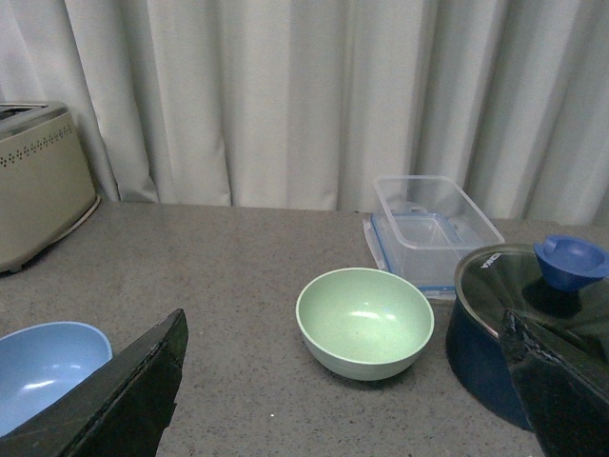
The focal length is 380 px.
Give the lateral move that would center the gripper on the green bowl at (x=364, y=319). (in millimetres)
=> Just about 59 mm to the right.
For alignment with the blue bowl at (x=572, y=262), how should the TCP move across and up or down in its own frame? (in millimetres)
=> Move 218 mm to the right and 111 mm down.
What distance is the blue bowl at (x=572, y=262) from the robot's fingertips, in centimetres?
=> The gap is 30.9 cm.
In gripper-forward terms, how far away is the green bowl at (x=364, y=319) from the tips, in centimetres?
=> It's 24.8 cm.
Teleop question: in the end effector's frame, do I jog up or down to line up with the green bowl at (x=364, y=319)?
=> The gripper should go down.
